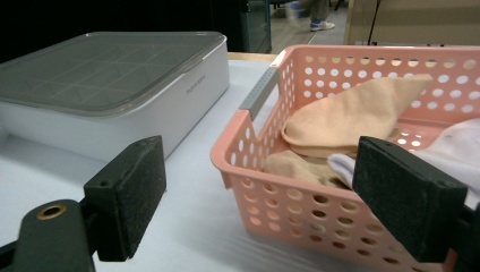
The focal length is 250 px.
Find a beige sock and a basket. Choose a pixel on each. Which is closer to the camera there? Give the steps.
Beige sock: at (325, 127), depth ≈ 25.4 cm
Basket: at (313, 215), depth ≈ 15.1 cm
Depths: 15.1 < 25.4
Closer to the camera: basket
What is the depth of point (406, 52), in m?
0.249
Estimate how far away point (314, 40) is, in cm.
241.7
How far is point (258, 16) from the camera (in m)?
1.781
